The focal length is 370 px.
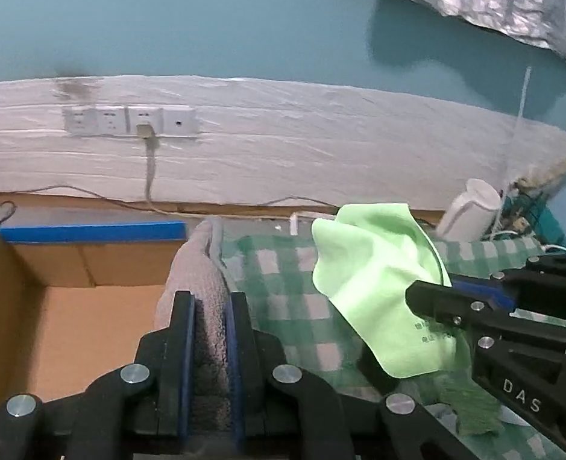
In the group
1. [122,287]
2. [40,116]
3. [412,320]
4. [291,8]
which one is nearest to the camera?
[412,320]

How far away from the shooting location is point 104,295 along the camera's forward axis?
412 mm

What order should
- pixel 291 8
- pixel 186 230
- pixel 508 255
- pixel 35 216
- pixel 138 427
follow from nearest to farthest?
pixel 138 427, pixel 186 230, pixel 508 255, pixel 291 8, pixel 35 216

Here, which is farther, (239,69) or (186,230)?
(239,69)

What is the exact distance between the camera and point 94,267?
39.1 centimetres

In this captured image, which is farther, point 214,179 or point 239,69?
point 214,179

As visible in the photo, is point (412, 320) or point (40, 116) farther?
point (40, 116)

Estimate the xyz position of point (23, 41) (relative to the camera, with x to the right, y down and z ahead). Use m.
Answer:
(-0.574, -0.433, 0.607)

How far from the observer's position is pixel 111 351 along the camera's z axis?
36.8 cm

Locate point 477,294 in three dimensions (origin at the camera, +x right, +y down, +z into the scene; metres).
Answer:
(0.097, 0.032, 0.163)

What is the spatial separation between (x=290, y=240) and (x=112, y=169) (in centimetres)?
63.9

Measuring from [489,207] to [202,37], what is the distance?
0.82 m

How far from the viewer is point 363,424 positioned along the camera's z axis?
2.80 inches

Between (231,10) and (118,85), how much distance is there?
1.031 feet

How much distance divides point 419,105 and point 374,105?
5.10 inches

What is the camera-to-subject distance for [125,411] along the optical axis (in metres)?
0.07

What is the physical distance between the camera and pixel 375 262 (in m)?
0.20

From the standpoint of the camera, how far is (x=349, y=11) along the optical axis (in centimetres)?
68.3

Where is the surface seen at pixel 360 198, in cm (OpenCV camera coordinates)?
(23.3, -9.1, 108.4)

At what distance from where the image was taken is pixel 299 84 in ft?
2.63

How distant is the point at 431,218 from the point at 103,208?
3.384ft

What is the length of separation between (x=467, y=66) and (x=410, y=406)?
0.96m

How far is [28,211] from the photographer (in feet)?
3.01
